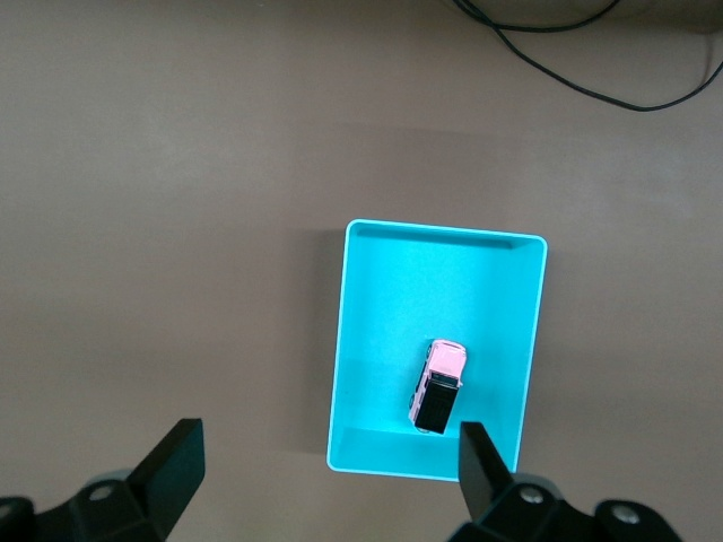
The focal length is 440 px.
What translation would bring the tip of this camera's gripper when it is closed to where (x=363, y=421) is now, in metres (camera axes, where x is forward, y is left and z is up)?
(0.483, -0.009, -0.161)

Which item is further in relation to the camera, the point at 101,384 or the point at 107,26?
the point at 101,384

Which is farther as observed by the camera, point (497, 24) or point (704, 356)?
point (704, 356)

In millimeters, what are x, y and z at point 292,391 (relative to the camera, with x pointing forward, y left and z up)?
(642, 106, -174)

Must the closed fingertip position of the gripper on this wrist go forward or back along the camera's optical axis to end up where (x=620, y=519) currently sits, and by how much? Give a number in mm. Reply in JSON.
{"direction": "back", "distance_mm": 70}

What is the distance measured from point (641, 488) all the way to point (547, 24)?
68.3 centimetres

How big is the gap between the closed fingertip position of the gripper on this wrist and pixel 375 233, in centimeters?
46.4

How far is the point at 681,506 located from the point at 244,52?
0.92 meters

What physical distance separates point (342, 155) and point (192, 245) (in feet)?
0.82

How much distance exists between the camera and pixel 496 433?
58.9cm

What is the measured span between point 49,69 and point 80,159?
0.13m

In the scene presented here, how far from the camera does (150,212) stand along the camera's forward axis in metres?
0.62

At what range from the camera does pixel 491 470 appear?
11.7 cm

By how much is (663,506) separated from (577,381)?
237 mm

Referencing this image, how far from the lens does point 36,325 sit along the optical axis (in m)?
0.64

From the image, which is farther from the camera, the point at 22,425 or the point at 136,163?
the point at 22,425

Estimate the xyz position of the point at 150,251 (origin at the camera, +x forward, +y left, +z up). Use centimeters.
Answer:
(62.5, 30.6, 3.1)

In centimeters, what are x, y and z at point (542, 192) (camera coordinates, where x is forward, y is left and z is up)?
(60.8, -24.9, 11.2)

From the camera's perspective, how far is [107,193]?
0.62 m

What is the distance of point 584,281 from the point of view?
0.62 meters

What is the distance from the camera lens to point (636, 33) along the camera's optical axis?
585mm

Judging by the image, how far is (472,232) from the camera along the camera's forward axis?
498 millimetres

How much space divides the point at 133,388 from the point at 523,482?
2.199 feet

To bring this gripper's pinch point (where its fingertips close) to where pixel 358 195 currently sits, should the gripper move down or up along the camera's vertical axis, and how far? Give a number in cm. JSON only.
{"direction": "up", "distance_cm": 16.7}

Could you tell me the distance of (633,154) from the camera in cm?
60.1
